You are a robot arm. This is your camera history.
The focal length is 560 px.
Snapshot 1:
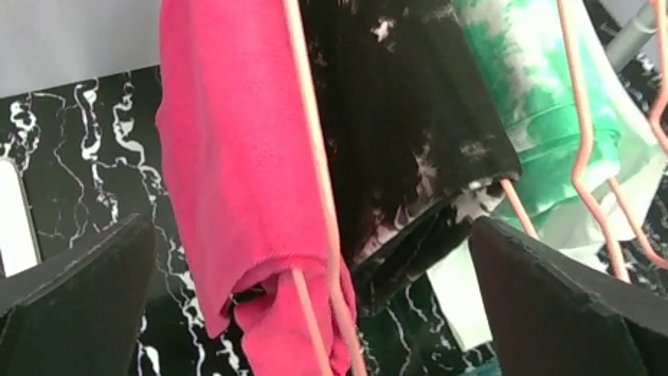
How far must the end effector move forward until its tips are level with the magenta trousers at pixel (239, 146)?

Approximately 9.6 cm

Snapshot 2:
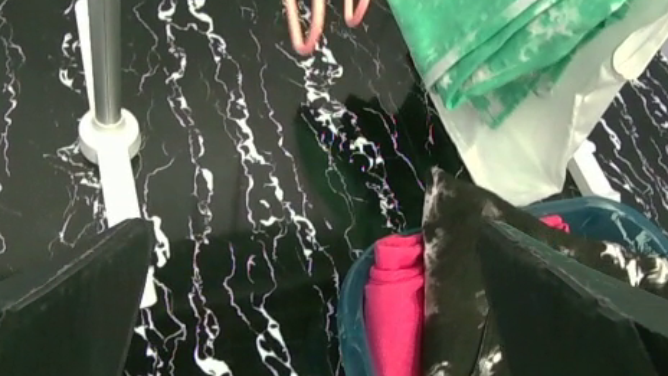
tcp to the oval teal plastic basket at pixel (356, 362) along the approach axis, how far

Approximately 8.3 cm

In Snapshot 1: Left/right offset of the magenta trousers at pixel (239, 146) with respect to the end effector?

Left: 3.9 cm

